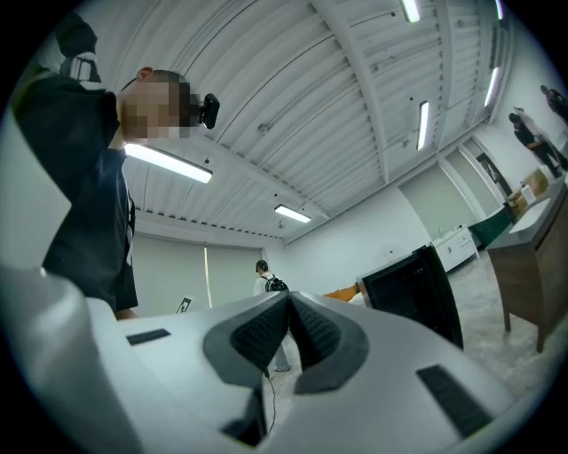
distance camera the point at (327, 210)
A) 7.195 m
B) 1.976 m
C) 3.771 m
C
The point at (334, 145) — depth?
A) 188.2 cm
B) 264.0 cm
A
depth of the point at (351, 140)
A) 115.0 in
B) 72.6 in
B
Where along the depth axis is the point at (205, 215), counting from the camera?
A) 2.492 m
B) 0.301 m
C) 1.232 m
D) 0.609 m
A
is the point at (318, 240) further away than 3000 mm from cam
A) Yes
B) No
A
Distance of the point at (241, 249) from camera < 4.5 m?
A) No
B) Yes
B
